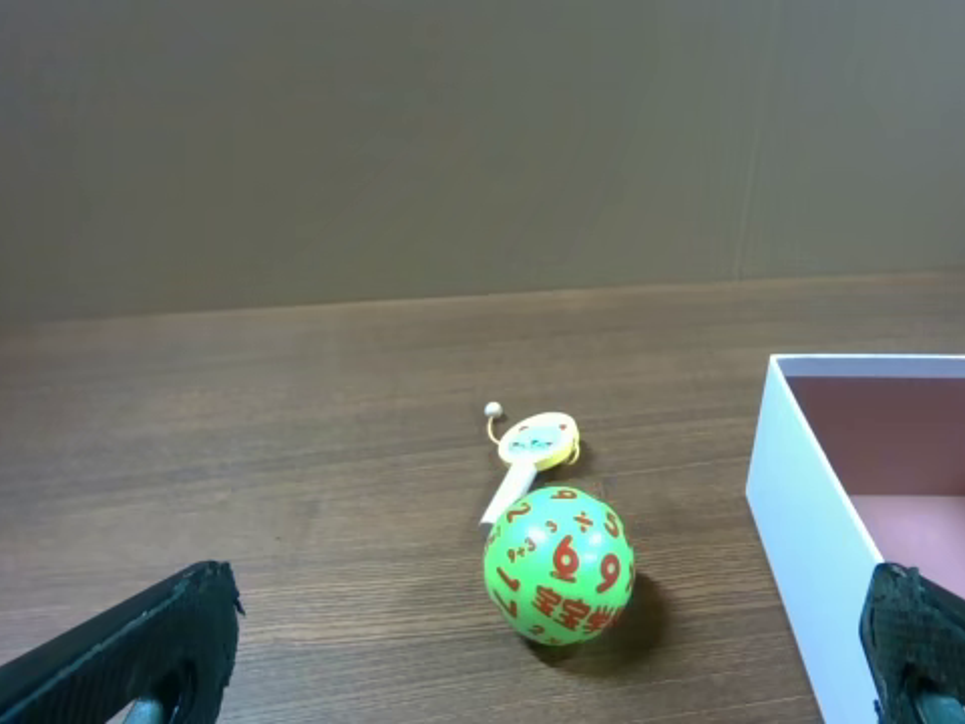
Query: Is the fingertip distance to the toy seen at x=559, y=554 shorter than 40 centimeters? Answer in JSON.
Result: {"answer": true}
